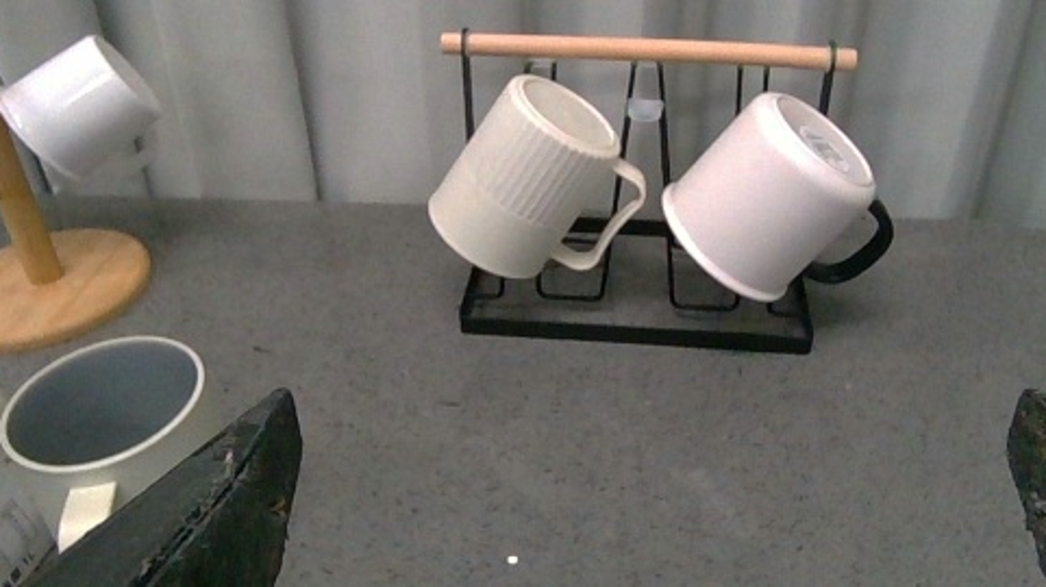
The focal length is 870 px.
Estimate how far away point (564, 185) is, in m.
0.484
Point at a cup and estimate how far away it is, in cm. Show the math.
Position in the image: (544, 153)
Endpoints: (490, 270), (596, 111)
Span in pixels = sqrt((596 - 490)**2 + (270 - 111)**2) = 191 px
Real span ~ 11.3 cm
Depth = focal length * real span / span in pixels = 870 * 11.3 / 191 = 51.5 cm
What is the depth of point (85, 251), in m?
0.630
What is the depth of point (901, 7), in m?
0.637
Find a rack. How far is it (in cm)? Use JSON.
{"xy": [605, 305], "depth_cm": 58.3}
